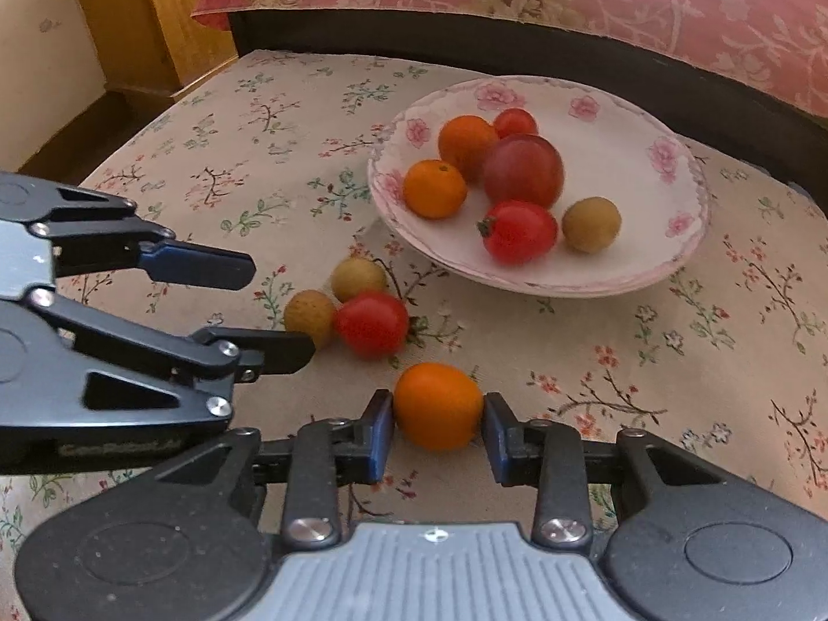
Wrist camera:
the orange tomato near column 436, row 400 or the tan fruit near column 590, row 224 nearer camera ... The orange tomato
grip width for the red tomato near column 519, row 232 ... 3.3 centimeters
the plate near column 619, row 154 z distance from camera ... 24.0 centimeters
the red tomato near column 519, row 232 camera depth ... 18.6 centimeters
